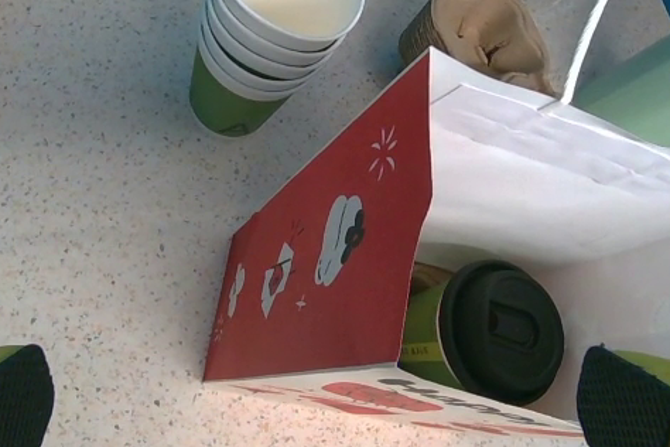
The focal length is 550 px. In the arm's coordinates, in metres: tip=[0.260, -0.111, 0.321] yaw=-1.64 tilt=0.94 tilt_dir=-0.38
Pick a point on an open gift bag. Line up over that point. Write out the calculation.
Open gift bag: pixel (327, 260)
Going straight down, the gripper lands at: (134, 401)
Error right in the picture ~ 0.052 m
Error up in the picture ~ 0.052 m
Picture right, in the arm's axes = (cos(yaw), sin(yaw)) = (cos(-1.64), sin(-1.64)) = (-0.069, -0.998)
Picture up, in the arm's axes = (-sin(yaw), cos(yaw)) = (0.998, -0.069)
Move = error right * picture right + error up * picture up = 0.052 * (-0.069, -0.998) + 0.052 * (0.998, -0.069) = (0.048, -0.055) m
New position = tip + move = (0.260, -0.111) + (0.048, -0.055) = (0.308, -0.166) m
Length of the move = sqrt(0.048**2 + (-0.055)**2) = 0.073 m
Lined up to begin with (within 0.02 m)? 0.073 >= 0.02, so no
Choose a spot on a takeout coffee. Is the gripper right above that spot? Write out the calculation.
Takeout coffee: pixel (501, 331)
Going straight down, the gripper lands at: (134, 401)
Error right in the picture ~ 0.195 m
Error up in the picture ~ 0.039 m
Picture right, in the arm's axes = (cos(yaw), sin(yaw)) = (cos(-1.64), sin(-1.64)) = (-0.069, -0.998)
Picture up, in the arm's axes = (-sin(yaw), cos(yaw)) = (0.998, -0.069)
Move = error right * picture right + error up * picture up = 0.195 * (-0.069, -0.998) + 0.039 * (0.998, -0.069) = (0.025, -0.197) m
New position = tip + move = (0.260, -0.111) + (0.025, -0.197) = (0.285, -0.308) m
Length of the move = sqrt(0.025**2 + (-0.197)**2) = 0.199 m
Lined up (within 0.02 m)? 0.199 >= 0.02, so no
